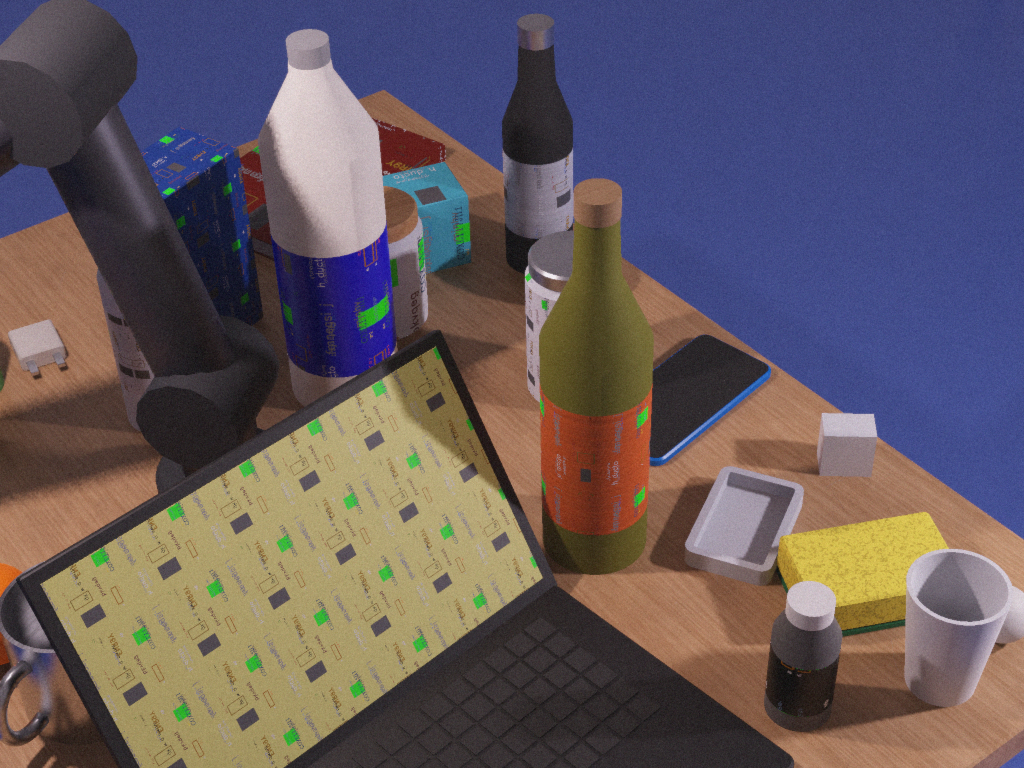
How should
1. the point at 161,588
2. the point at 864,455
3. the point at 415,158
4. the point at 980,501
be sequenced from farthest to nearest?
the point at 980,501, the point at 415,158, the point at 864,455, the point at 161,588

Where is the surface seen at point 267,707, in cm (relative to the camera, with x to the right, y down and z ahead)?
(-15.3, 20.2, 104.9)

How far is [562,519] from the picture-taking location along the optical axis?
1.178 m

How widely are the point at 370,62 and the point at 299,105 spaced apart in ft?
8.213

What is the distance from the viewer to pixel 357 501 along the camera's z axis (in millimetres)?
1093

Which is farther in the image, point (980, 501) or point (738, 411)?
point (980, 501)

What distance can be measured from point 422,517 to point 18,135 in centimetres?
35.5

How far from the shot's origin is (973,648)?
105.7 centimetres

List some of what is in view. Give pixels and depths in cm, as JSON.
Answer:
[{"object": "block", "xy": [846, 444], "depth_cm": 125.4}, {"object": "sponge", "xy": [861, 566], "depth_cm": 115.5}]

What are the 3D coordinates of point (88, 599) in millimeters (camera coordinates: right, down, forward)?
(-249, 127, 988)

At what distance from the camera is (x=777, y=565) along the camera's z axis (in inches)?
47.00

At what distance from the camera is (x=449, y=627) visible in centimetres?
112.8

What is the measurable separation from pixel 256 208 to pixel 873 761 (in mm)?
773

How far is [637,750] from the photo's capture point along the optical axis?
106.8 centimetres

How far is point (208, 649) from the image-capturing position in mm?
1029

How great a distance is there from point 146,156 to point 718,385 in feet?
1.605

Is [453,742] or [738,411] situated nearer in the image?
[453,742]

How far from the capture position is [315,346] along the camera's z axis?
1300mm
